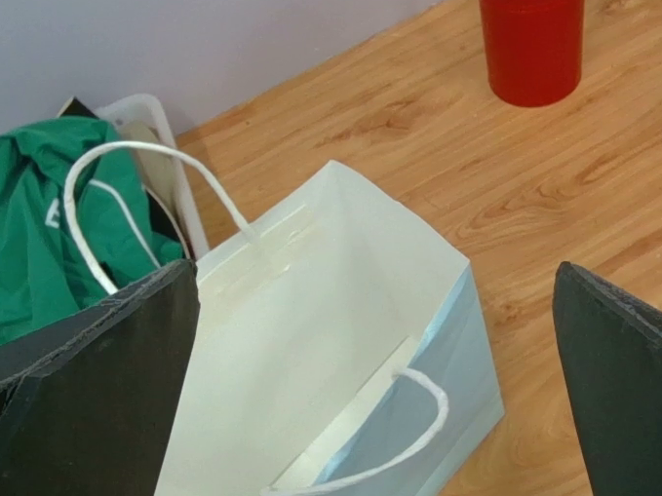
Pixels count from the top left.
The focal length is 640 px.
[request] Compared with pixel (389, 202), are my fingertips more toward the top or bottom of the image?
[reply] bottom
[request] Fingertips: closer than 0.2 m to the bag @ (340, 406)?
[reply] no
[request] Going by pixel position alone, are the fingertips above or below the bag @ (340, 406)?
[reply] above
